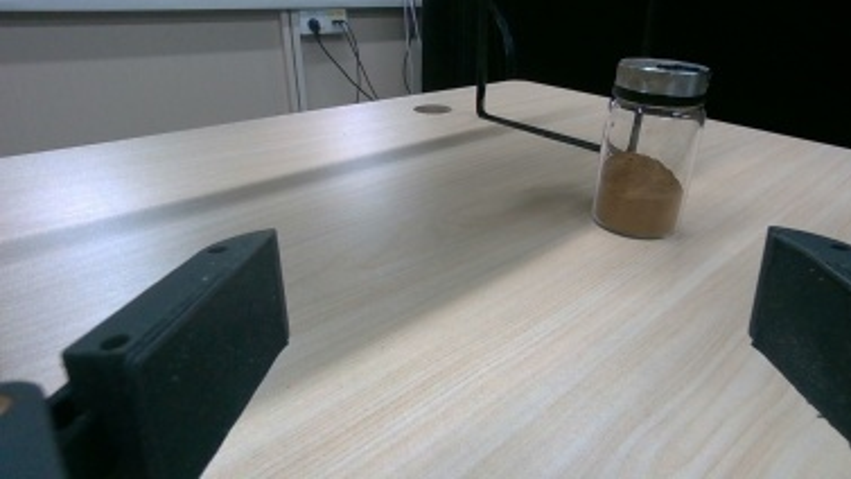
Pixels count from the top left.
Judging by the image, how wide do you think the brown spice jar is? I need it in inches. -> approximately 2.0 inches
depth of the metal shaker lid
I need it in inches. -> approximately 11.1 inches
